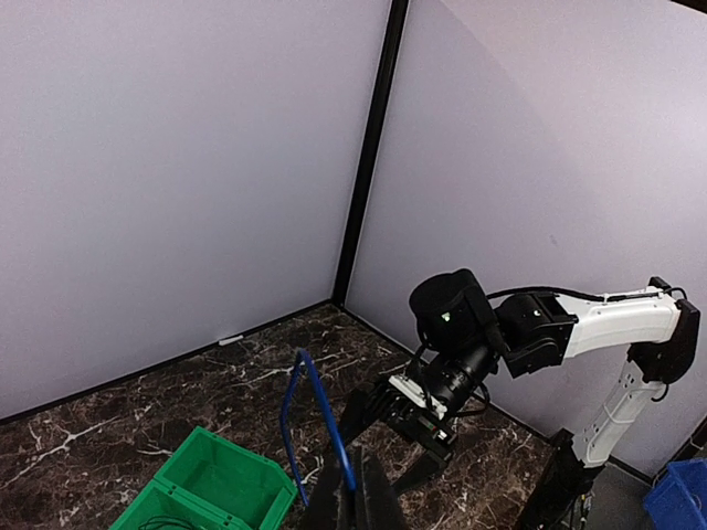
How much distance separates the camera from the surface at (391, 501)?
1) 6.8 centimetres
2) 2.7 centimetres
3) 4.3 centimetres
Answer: 1) 6.8 centimetres
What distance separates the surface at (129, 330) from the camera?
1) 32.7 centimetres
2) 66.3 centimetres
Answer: 2) 66.3 centimetres
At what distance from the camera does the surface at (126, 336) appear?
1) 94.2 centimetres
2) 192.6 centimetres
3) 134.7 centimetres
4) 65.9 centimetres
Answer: 4) 65.9 centimetres
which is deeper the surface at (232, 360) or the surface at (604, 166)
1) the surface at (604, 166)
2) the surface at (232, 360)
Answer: 2) the surface at (232, 360)
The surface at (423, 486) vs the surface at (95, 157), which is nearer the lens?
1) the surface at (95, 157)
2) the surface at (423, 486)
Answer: 1) the surface at (95, 157)
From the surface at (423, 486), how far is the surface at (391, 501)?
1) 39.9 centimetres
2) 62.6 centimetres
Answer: 2) 62.6 centimetres
